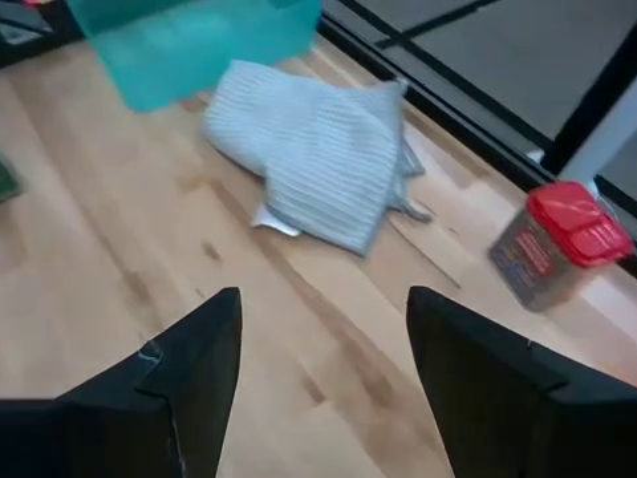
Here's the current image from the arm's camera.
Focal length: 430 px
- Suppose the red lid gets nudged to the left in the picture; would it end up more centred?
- yes
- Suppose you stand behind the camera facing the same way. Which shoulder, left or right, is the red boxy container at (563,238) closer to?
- right
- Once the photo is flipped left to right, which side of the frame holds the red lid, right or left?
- left
